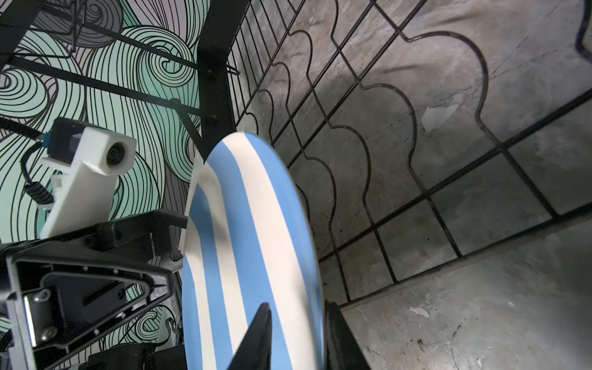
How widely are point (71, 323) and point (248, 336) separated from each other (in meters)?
0.14

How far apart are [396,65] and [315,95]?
0.242ft

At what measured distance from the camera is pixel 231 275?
0.15 meters

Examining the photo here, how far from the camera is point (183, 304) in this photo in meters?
0.21

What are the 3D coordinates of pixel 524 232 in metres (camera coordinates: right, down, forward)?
(0.102, 0.020, 0.104)

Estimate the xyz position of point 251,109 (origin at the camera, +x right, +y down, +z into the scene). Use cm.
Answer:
(-6.3, -10.0, 32.2)

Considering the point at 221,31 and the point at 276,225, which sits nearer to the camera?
the point at 276,225

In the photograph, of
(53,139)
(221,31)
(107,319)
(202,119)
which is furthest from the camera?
(221,31)

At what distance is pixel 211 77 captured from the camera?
0.35 meters

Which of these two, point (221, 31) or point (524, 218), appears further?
point (221, 31)

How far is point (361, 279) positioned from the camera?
0.532ft

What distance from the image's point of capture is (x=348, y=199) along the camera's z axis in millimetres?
175

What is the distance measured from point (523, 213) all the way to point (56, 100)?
70.4cm

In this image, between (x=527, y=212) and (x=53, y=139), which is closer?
(x=527, y=212)

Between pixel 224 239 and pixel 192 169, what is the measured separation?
480mm

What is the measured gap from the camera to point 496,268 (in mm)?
114

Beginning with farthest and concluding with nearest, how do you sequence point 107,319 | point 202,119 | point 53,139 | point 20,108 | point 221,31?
point 20,108
point 221,31
point 202,119
point 53,139
point 107,319

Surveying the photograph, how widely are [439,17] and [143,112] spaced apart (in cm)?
60.9

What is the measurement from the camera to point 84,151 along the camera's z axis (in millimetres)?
174

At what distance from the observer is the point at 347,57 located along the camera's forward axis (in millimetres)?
184

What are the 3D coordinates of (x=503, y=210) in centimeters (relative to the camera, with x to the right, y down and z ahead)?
(9.5, 1.1, 10.6)

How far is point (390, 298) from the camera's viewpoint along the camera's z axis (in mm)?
152

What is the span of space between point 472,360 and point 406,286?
0.137ft
